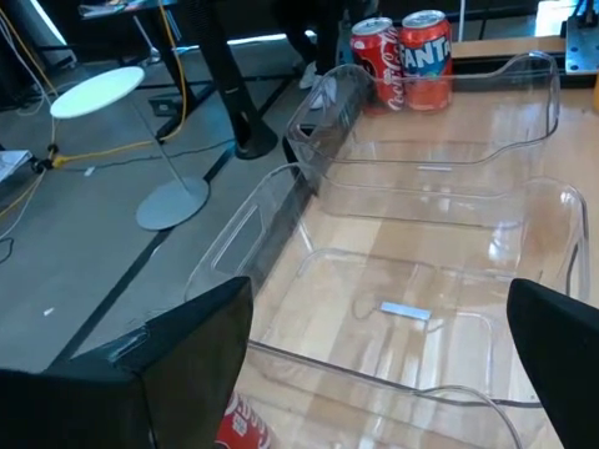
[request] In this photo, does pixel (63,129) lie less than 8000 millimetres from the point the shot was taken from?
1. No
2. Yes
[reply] 2.
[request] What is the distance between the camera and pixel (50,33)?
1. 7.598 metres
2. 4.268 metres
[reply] 2.
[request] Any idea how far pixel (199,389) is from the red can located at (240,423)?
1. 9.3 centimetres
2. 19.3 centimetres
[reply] 2.
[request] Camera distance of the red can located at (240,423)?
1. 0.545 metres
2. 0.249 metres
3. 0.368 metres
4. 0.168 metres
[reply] 2.
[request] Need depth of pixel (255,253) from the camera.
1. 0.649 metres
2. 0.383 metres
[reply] 2.
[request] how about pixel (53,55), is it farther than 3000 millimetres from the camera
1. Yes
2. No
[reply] 1.
